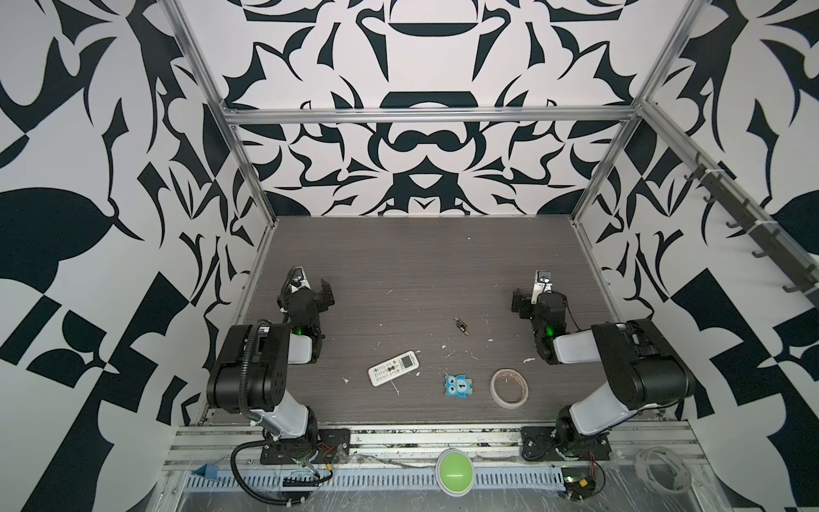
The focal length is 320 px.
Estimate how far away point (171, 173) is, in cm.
76.0
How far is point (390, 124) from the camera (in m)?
0.992
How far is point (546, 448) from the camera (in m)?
0.746
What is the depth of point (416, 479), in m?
0.717
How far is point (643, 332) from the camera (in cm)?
51.4
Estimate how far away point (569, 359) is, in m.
0.667
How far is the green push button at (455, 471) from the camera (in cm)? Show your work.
Edges: (435, 471), (475, 471)
Physical size ~ 8.7 cm
Apparent size = 475 - 435 = 40 px
Distance = focal length * physical size / apparent size = 320 * 8.7 / 40 = 69.6 cm
